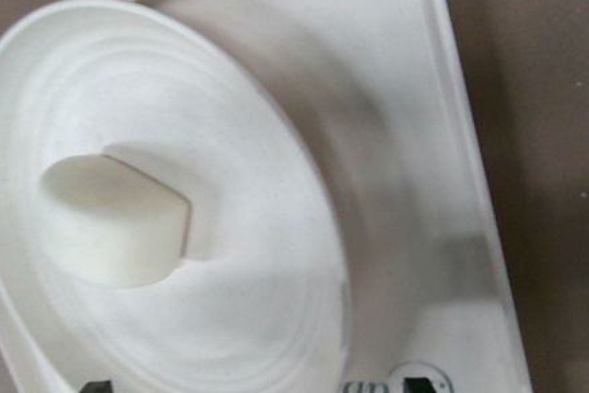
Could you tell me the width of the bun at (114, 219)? 5.6 cm
